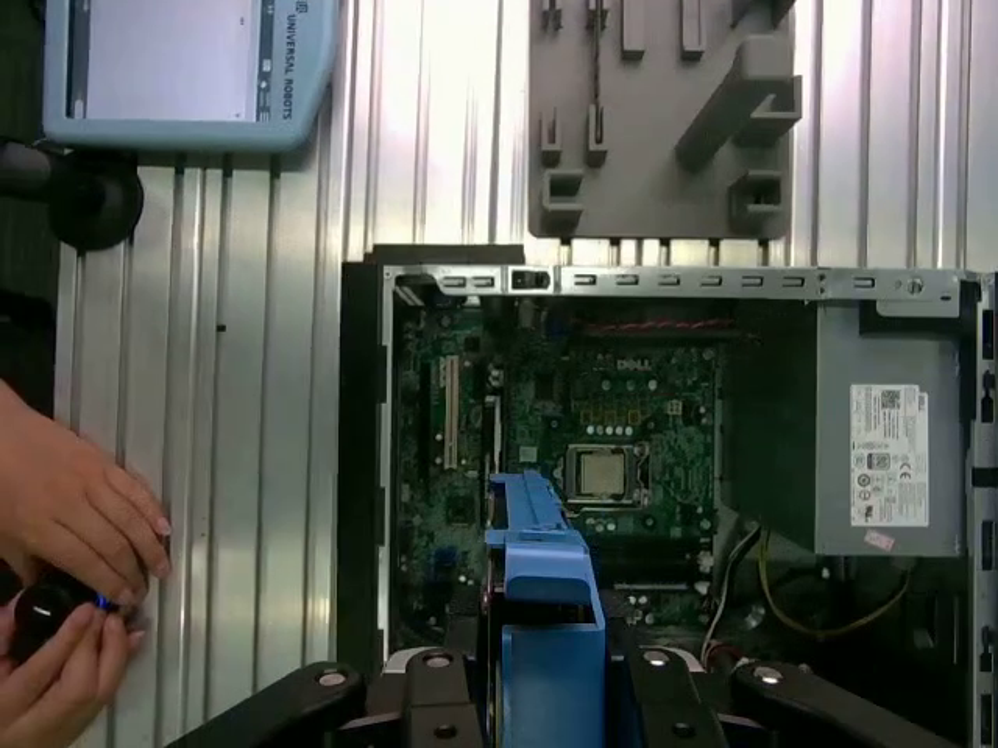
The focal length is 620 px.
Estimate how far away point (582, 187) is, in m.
0.49
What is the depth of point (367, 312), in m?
0.33
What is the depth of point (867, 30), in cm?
49.8
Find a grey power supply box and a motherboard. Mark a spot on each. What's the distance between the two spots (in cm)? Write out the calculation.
Grey power supply box: at (889, 421), depth ≈ 33.4 cm
Motherboard: at (560, 452), depth ≈ 48.1 cm
Offset across the image ≈ 16.8 cm
Depth offset = 48.1 − 33.4 = 14.7 cm
Straight-line distance = √(offset across the image² + depth offset²) = √(16.8² + 14.7²) = 22.3 cm
